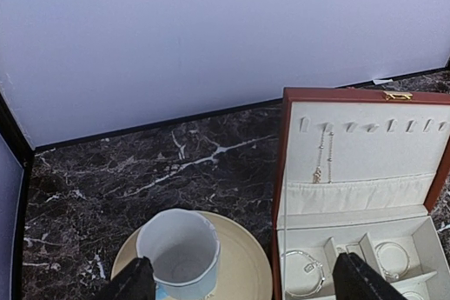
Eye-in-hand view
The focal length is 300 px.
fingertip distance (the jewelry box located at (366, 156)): 0.269 m.
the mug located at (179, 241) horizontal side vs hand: Left.
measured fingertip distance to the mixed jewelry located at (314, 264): 0.313 m.
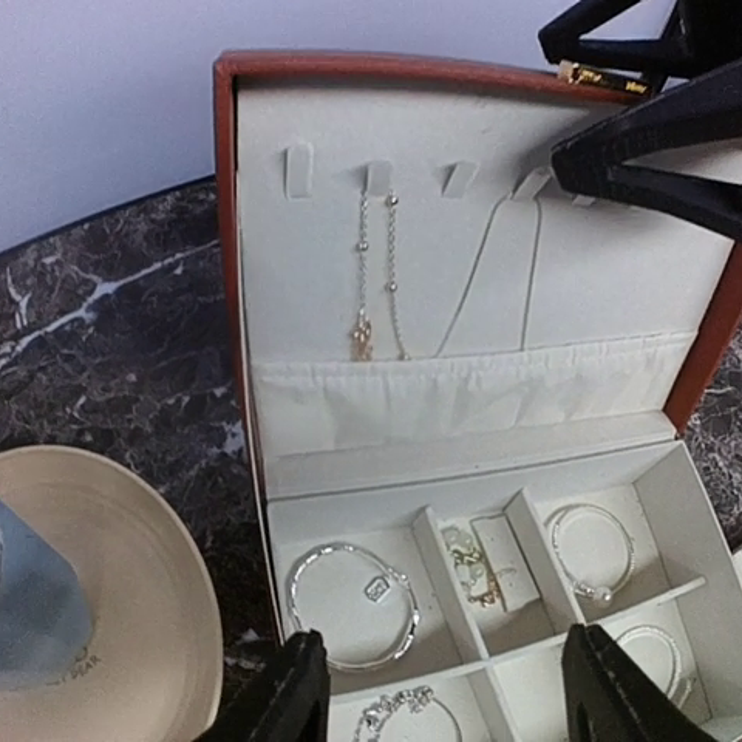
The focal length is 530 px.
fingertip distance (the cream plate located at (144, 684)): 0.200 m.
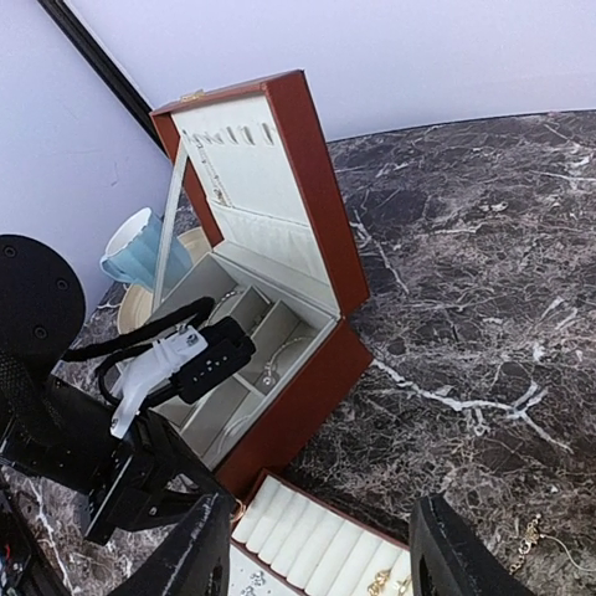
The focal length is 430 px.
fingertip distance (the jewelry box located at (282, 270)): 0.295 m.
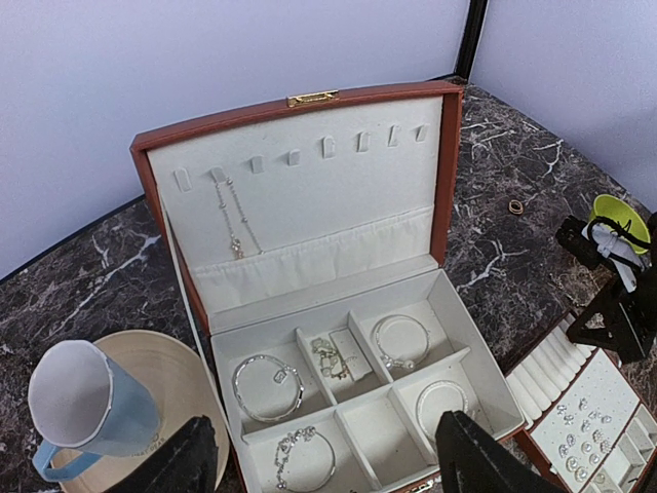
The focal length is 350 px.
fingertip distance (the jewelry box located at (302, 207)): 0.194 m.
